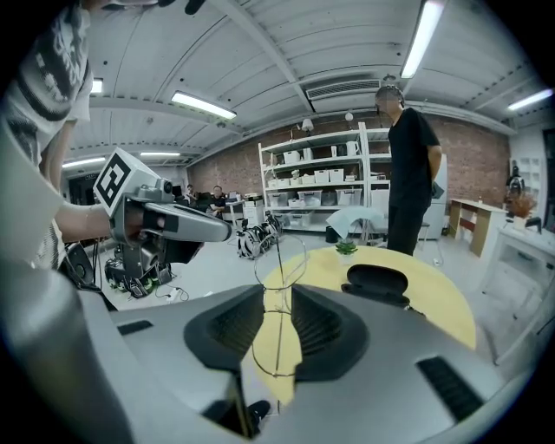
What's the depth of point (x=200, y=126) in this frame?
103 in.
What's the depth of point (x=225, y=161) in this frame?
153 in.
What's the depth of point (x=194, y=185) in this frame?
197 in.
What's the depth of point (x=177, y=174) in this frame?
181 in.
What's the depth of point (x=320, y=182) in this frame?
86 in.
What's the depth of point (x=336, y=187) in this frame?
97 in.
